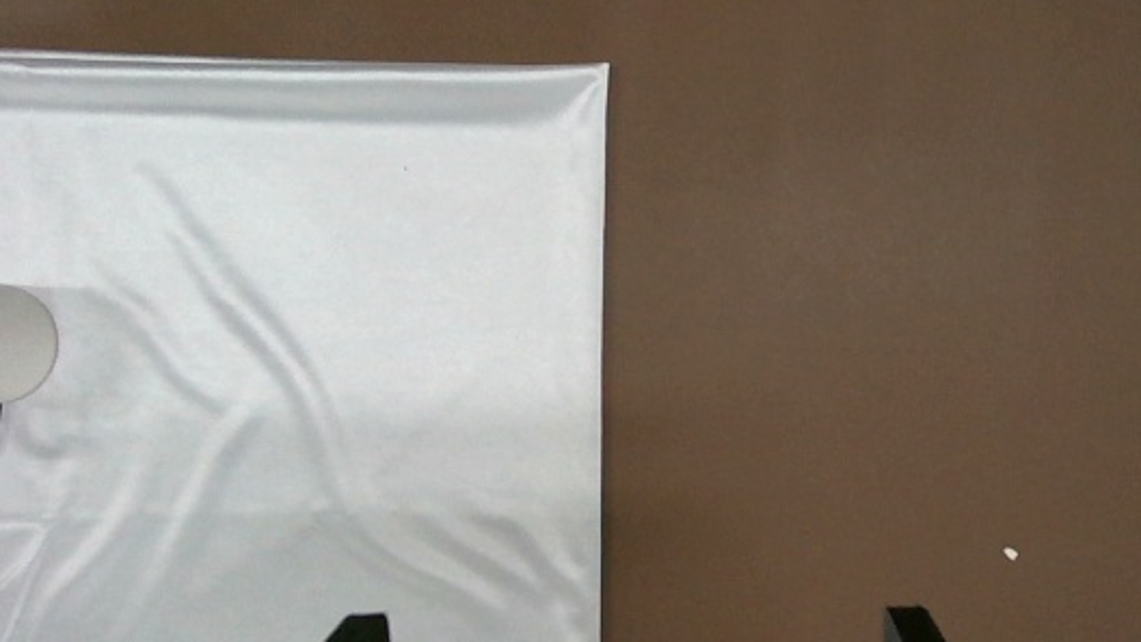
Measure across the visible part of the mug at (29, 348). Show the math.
True size: about 7.4 cm
Edge pixels: (29, 292), (29, 394)
Size in pixels = 394 - 292 = 102 px
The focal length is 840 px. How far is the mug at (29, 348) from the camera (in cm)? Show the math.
Depth = focal length * true size / size in pixels = 840 * 7.4 / 102 = 60.9 cm
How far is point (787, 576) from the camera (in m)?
0.61
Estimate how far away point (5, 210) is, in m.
0.61
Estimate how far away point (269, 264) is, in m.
0.61
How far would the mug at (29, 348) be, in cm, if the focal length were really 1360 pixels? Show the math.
Depth = focal length * true size / size in pixels = 1360 * 7.4 / 102 = 98.7 cm
